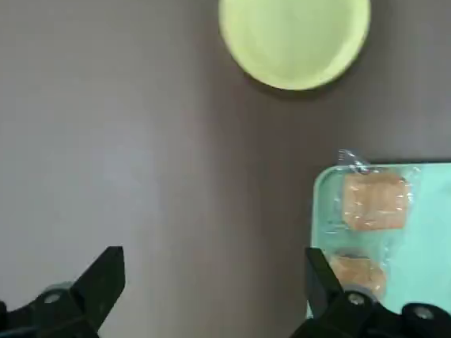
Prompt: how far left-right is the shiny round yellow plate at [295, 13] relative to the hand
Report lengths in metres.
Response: Right: 0.084 metres.

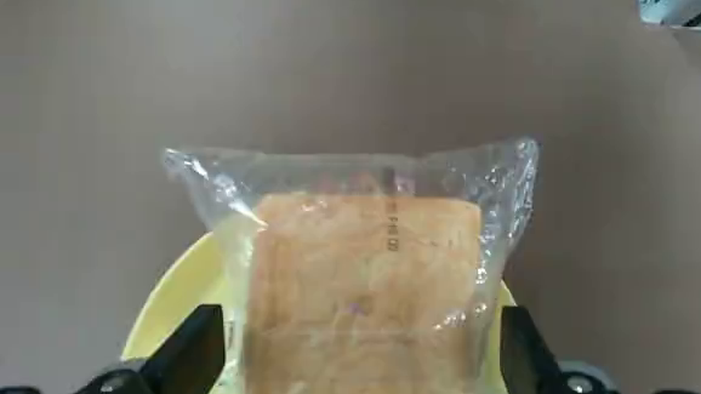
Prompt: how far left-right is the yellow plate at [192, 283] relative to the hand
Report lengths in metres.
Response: Left: 0.084 metres.

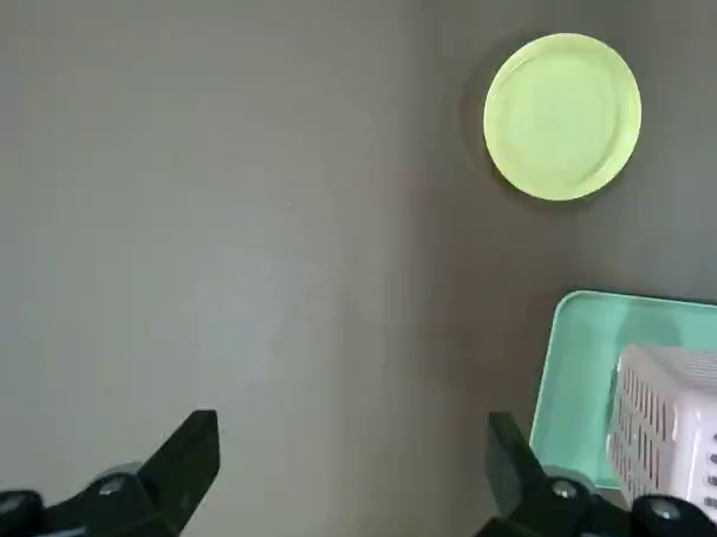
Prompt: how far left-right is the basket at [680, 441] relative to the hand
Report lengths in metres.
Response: Right: 0.227 metres.

